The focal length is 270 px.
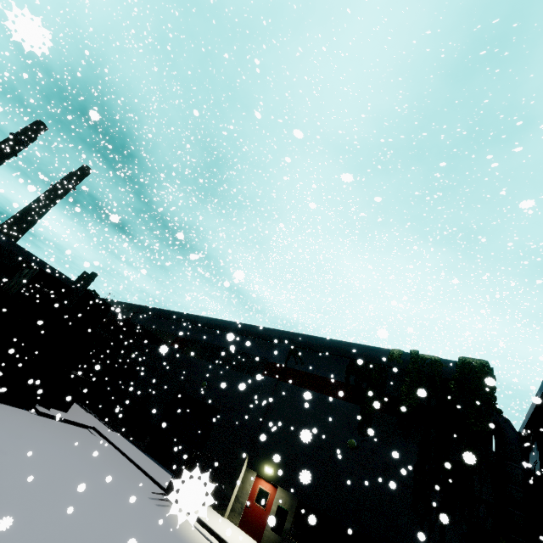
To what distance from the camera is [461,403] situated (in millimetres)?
12820

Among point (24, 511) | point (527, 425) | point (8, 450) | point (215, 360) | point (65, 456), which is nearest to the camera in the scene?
point (24, 511)

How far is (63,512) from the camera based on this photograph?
880cm

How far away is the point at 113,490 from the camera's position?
1197cm

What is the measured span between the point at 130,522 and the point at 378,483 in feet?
34.2

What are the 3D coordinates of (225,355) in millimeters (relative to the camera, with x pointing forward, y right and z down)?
(21672, -3691, 6739)

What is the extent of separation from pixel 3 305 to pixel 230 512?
2178 cm

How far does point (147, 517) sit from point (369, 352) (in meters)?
13.1

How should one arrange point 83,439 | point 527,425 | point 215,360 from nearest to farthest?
1. point 83,439
2. point 215,360
3. point 527,425

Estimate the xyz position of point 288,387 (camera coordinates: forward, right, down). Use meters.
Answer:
(17.39, 1.06, 7.42)

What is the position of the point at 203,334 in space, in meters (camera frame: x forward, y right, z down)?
(24.28, -6.11, 5.65)

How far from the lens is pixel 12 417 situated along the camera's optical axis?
48.4 feet

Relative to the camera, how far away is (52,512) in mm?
8492

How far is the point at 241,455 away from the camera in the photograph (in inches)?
625

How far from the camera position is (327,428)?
48.6ft

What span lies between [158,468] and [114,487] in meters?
5.61

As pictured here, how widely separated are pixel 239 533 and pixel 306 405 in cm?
1108

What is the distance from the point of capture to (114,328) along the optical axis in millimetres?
32250

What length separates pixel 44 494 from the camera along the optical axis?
9273 millimetres

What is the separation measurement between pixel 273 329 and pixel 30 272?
2062 cm

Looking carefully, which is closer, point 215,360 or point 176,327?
point 215,360
